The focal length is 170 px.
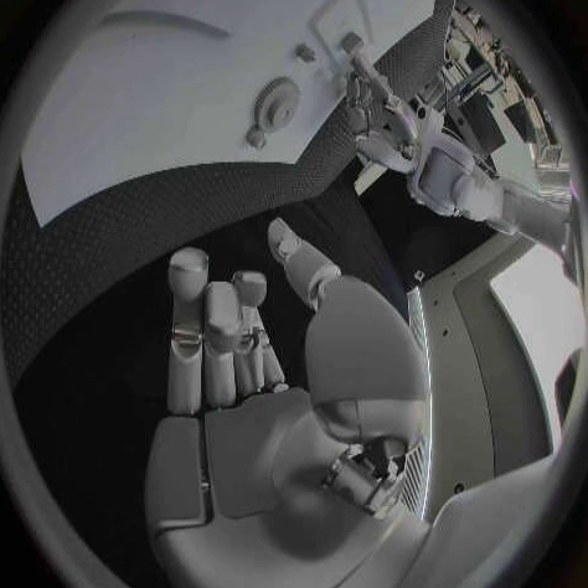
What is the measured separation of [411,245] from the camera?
2617mm

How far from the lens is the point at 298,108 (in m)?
0.178

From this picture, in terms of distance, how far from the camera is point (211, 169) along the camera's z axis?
17.1 centimetres

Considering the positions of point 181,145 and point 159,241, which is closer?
point 181,145

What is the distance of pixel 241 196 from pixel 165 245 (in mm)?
151

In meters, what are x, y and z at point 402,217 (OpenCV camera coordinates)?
(1.887, -1.054, 2.429)

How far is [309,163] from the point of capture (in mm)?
368

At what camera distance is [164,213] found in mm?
160

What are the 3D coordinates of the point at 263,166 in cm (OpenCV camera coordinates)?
(-5.1, -17.5, 25.2)

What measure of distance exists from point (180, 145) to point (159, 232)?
0.354 ft

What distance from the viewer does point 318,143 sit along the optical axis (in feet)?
1.011

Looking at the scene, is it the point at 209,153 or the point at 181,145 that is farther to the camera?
the point at 209,153

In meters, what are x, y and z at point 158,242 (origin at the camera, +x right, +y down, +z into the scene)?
(-0.192, -0.059, 0.185)

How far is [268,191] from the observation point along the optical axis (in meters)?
0.347

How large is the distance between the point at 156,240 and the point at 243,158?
0.153 metres

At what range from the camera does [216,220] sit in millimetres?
276

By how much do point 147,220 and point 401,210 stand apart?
124.93 inches

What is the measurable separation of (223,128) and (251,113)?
35 mm

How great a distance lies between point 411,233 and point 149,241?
11.063 feet

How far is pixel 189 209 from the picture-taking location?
194 millimetres

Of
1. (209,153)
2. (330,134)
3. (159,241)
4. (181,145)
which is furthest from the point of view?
(330,134)

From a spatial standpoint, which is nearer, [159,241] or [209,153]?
[209,153]

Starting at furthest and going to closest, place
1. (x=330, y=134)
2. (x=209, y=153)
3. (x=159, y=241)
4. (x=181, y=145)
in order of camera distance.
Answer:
(x=330, y=134), (x=159, y=241), (x=209, y=153), (x=181, y=145)
